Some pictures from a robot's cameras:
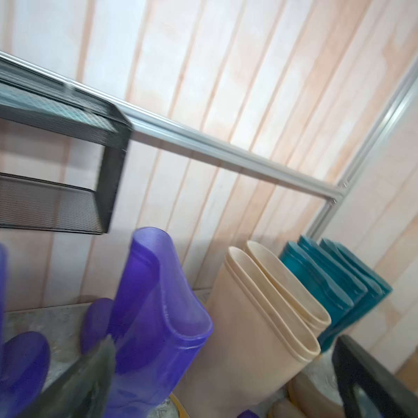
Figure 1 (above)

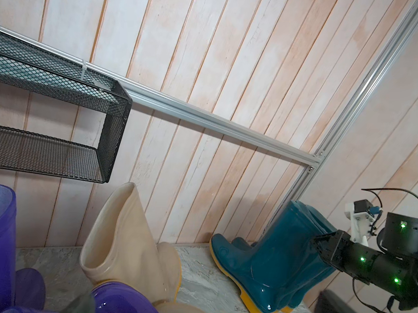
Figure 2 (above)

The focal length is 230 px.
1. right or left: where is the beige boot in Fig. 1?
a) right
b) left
a
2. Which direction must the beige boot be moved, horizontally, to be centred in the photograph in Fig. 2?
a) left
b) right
b
